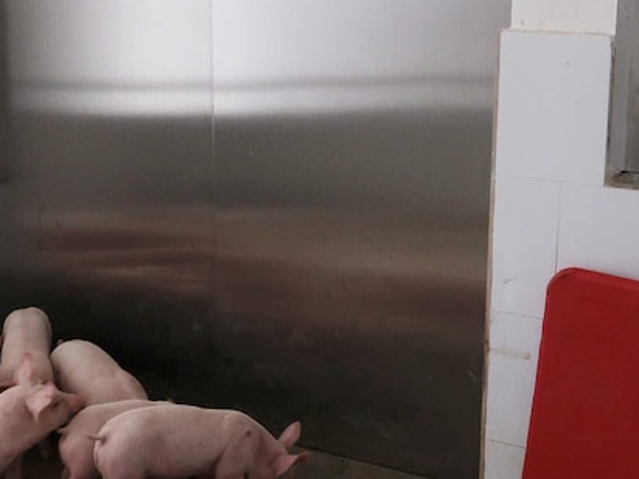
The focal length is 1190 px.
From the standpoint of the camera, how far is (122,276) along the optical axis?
343cm

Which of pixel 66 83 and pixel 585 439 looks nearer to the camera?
pixel 585 439

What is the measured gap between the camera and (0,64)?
3473 mm

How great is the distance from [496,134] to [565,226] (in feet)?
0.75

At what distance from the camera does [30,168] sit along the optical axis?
11.5 ft

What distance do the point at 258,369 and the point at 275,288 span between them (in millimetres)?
246

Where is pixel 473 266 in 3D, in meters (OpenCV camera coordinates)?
(0.37, 0.07, 2.90)

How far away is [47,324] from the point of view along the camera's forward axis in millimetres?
3314

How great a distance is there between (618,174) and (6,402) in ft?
4.75

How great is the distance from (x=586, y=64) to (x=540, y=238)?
1.19 feet

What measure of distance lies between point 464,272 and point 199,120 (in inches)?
32.6

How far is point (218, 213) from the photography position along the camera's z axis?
3.22 metres

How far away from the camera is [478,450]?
300 cm

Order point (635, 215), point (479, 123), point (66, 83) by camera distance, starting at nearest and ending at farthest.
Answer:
1. point (635, 215)
2. point (479, 123)
3. point (66, 83)

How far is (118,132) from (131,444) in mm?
1029

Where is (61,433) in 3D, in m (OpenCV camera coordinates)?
(-0.62, 0.47, 2.86)

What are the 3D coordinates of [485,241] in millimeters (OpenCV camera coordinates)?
(400, 5, 2879)

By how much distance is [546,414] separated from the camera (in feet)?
7.75

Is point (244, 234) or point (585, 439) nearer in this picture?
point (585, 439)

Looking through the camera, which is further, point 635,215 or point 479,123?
point 479,123

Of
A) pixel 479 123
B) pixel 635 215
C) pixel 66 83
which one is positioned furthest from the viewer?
pixel 66 83

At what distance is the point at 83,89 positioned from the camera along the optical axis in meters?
3.35

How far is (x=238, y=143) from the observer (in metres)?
3.14
